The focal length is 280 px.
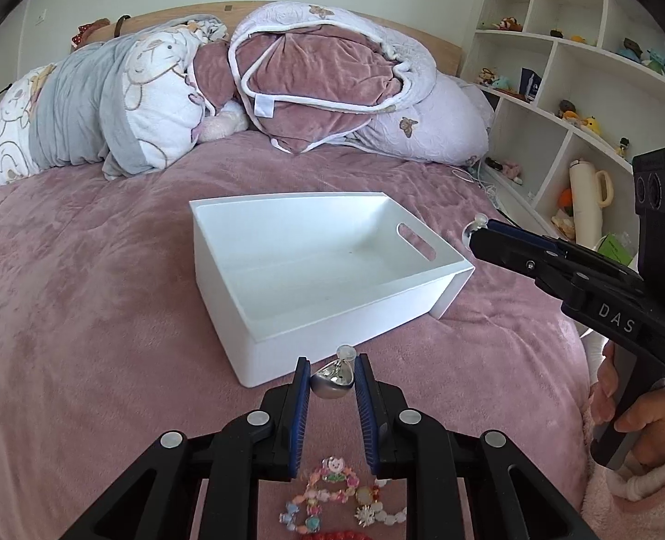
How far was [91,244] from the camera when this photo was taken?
0.985ft

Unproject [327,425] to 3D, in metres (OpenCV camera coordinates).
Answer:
(-0.004, 0.141, 0.231)

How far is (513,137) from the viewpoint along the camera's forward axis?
0.838 metres

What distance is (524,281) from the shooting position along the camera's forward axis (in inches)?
19.04

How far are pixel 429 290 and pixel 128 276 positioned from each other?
13.61 inches

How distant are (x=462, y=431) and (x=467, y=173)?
0.857m

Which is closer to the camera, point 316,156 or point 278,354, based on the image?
point 278,354

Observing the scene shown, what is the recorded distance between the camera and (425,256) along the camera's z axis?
0.415 metres

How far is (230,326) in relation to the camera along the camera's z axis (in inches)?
8.07

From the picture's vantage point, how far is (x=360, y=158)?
780 millimetres

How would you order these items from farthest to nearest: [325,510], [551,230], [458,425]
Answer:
[551,230], [458,425], [325,510]

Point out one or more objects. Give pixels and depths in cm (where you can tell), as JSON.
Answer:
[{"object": "silver teardrop earring", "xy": [334, 379], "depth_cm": 11.3}, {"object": "slot handle", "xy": [416, 243]}, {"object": "white box", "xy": [251, 326], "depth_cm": 16.7}]

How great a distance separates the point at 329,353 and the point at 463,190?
2.202ft

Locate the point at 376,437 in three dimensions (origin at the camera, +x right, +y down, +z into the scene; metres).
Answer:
(0.012, 0.044, 0.065)

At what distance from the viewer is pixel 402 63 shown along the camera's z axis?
653 mm

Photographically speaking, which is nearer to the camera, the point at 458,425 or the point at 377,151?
the point at 458,425

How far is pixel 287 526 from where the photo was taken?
0.149 metres

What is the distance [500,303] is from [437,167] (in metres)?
0.573
